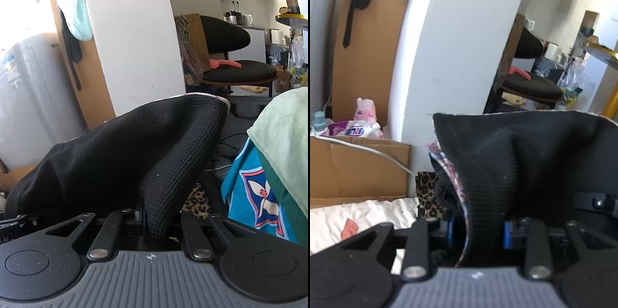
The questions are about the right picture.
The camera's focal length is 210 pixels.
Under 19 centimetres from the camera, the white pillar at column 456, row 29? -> no
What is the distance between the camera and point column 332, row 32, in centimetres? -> about 59.8 centimetres
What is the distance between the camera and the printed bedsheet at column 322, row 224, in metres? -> about 0.500 metres
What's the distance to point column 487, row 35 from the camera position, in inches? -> about 18.5 inches
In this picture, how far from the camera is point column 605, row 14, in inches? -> about 60.3 inches
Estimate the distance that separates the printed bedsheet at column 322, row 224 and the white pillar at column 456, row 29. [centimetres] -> about 64.3 centimetres
